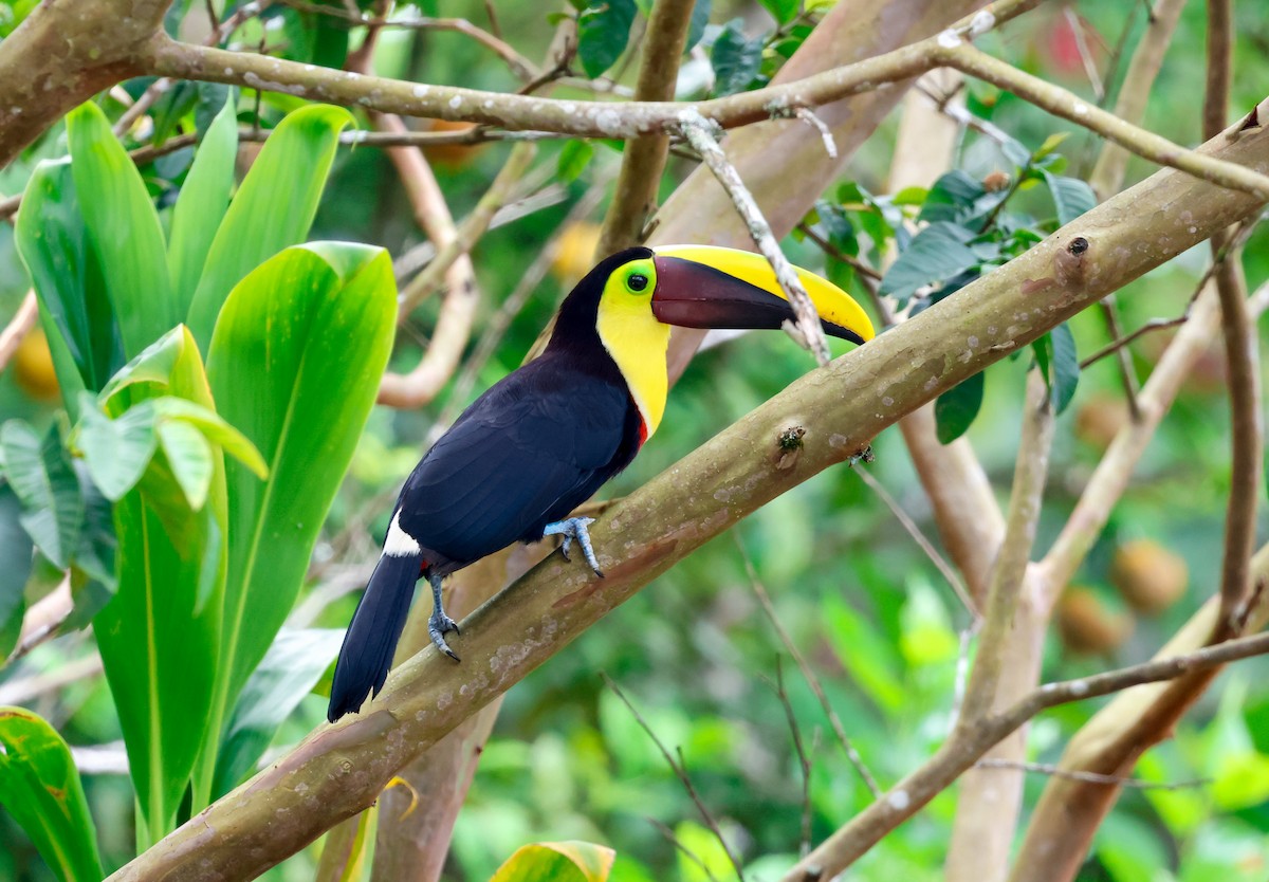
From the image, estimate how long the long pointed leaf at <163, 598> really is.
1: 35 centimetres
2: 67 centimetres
1
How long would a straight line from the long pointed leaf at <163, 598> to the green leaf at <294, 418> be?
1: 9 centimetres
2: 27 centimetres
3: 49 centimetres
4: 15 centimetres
4
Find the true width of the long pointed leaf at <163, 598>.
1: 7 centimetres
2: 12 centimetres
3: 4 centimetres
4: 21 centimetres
1
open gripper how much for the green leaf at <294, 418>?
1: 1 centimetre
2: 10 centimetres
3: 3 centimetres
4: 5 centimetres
2
